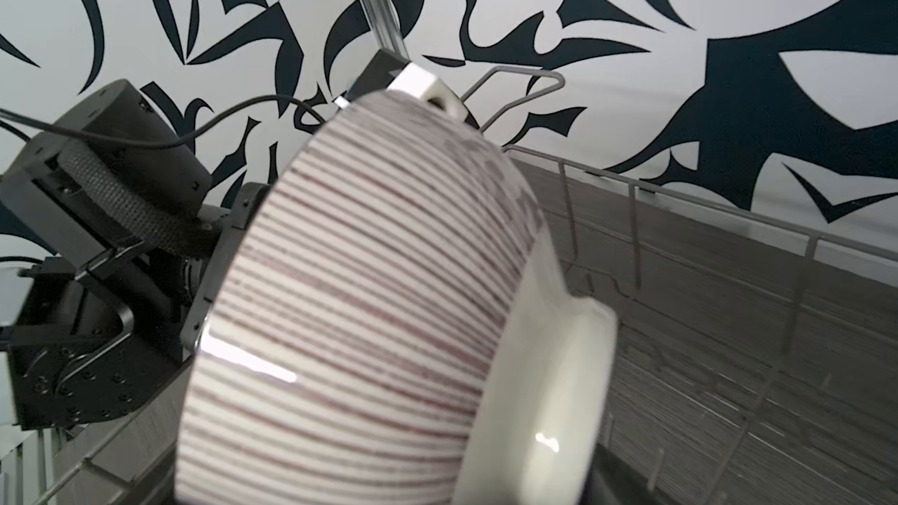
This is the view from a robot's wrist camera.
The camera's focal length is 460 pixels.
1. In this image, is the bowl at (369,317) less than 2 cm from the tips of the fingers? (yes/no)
No
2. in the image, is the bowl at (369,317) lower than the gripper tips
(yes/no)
No
